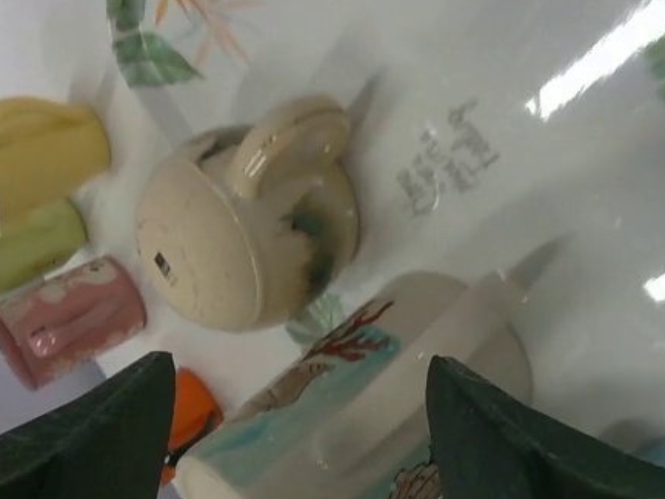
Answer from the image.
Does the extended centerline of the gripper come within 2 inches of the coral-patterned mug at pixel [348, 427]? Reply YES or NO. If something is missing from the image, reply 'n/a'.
NO
